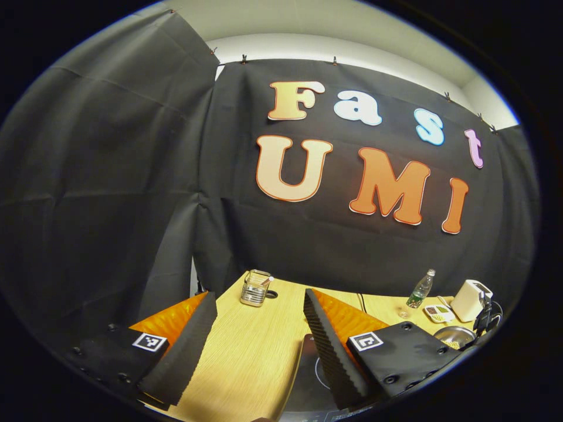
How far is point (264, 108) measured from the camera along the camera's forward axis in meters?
0.801

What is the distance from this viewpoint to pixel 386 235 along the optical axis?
2.379 feet

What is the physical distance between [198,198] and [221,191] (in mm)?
122

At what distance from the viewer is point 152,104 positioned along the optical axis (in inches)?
17.34

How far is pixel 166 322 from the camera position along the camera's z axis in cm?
7.8

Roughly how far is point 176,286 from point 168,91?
3.228 ft

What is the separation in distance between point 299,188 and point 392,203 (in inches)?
16.38

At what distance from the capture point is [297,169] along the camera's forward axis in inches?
31.31

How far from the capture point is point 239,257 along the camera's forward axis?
36.90 inches

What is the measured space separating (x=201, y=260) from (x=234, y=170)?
0.557m

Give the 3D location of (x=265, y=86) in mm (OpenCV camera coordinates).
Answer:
(-60, -752, 789)

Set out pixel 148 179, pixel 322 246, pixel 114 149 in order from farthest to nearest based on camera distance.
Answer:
pixel 322 246 → pixel 148 179 → pixel 114 149

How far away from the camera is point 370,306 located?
1.930 ft

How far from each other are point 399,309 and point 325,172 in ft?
2.389

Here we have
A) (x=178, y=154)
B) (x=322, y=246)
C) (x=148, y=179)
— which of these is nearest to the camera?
(x=148, y=179)

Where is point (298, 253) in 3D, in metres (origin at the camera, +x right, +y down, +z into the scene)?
(0.080, 0.221, 0.843)

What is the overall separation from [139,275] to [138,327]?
2.205 feet

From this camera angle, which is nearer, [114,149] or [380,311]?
[114,149]

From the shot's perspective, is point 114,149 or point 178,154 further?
point 178,154

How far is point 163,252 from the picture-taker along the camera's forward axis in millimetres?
652

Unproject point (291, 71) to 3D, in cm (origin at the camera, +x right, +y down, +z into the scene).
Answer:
(8.9, -85.8, 75.2)

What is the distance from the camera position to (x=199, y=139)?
2.568ft

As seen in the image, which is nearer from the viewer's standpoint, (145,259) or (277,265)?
(145,259)
